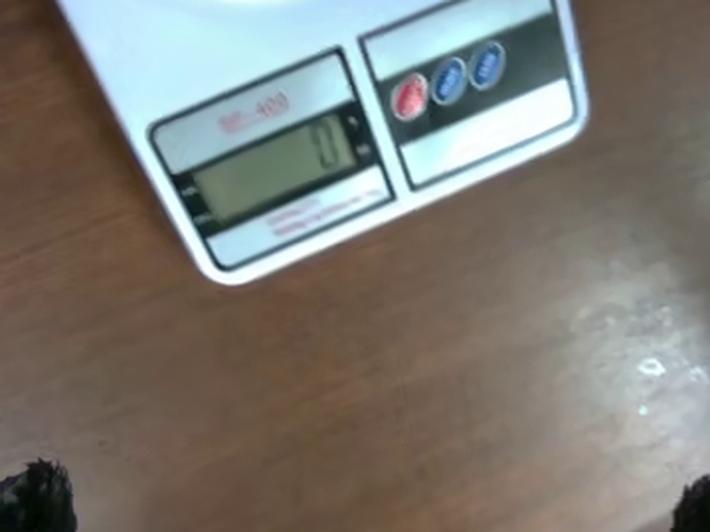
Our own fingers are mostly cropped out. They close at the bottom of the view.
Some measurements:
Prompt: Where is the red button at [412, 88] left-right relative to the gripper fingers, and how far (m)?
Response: 0.01 meters to the right

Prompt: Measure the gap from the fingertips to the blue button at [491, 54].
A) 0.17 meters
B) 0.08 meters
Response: A

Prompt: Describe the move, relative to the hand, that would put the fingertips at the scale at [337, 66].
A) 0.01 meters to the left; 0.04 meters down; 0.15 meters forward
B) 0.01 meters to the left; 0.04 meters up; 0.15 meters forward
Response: B

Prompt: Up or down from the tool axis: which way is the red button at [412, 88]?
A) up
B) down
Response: A

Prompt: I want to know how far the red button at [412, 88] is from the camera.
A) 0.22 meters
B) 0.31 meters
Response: A

